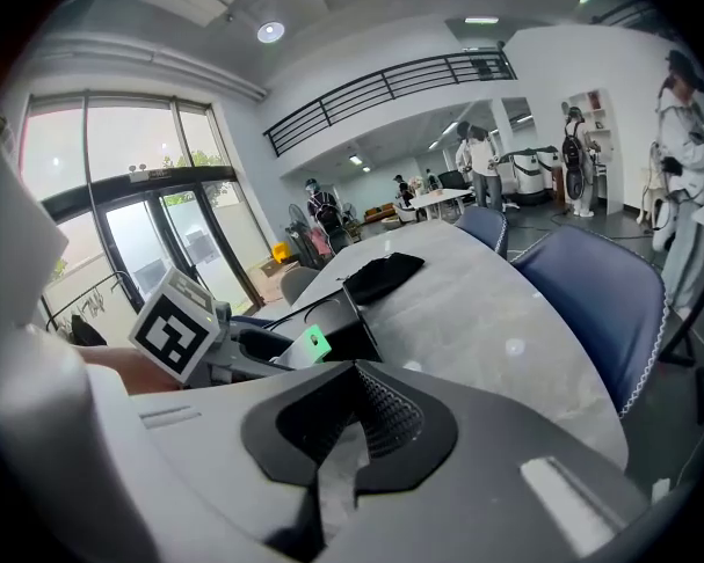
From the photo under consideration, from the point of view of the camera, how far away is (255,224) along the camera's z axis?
3271 millimetres

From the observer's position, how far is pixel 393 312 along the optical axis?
0.373m

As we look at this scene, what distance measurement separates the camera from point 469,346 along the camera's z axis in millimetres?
223

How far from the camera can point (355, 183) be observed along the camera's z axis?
5.166m

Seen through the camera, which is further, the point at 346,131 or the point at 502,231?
the point at 346,131

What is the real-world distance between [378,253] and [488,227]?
0.441m

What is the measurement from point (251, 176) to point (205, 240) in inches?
62.52

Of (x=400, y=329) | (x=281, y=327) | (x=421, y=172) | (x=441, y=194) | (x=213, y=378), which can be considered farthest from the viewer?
(x=421, y=172)

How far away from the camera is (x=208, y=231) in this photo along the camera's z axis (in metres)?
2.338

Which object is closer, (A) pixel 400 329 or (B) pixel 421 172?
(A) pixel 400 329

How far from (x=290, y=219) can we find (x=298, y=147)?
166.7cm

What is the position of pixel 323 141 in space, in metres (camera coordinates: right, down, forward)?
(-0.635, -2.966, 3.112)

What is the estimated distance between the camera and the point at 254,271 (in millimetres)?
2768

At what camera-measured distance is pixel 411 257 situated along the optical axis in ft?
1.712

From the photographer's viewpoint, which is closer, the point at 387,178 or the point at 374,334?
the point at 374,334

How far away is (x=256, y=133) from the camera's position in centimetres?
302.2

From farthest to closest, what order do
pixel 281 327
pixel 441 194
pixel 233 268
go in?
pixel 233 268
pixel 441 194
pixel 281 327

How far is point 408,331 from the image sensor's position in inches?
12.02

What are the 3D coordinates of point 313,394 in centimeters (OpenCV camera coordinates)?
(-1.8, 5.2, 7.2)

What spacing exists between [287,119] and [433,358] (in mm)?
4948

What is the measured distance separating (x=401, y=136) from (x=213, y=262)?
15.875 feet

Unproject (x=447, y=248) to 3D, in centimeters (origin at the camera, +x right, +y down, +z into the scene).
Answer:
(31.5, -10.9, 53.1)

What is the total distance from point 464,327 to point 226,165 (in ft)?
14.509
